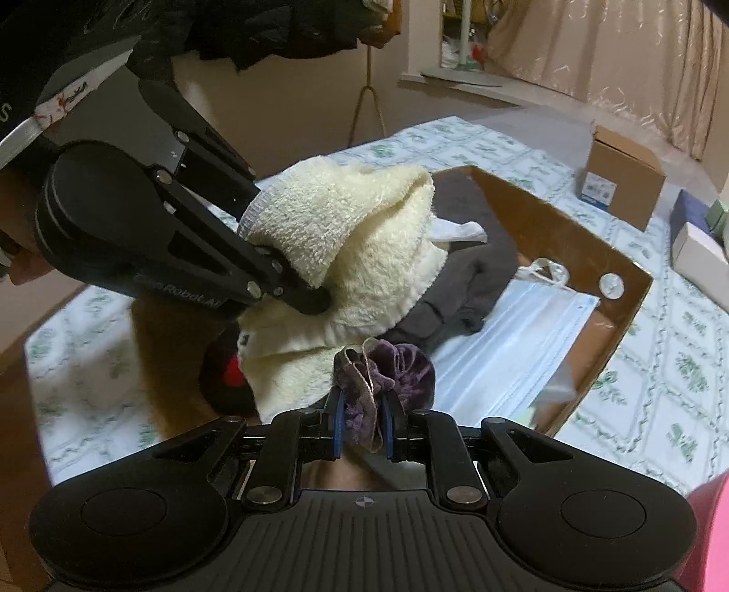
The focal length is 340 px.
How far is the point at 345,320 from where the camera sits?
0.166 metres

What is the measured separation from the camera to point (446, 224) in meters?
0.202

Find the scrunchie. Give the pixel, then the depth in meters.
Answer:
(387, 369), 0.144 meters

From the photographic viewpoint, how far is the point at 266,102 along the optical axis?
3.705 ft

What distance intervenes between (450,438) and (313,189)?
0.365 feet

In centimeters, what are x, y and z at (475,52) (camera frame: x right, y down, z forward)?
(65.1, -152.1, 145.9)

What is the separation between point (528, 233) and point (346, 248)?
22.6 cm

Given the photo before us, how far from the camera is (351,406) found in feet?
0.440

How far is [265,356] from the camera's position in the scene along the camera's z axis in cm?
17.8

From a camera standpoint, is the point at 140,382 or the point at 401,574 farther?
the point at 140,382

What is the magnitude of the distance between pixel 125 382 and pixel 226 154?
0.638 feet

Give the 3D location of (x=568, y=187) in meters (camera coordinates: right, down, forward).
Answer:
(0.323, -0.200, 0.439)

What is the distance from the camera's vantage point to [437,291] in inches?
7.51

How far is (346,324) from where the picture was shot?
168mm

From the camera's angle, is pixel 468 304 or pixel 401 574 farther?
pixel 468 304

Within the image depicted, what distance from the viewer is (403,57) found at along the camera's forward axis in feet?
4.165

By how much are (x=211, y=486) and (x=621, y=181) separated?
0.551m

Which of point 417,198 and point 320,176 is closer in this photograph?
point 320,176
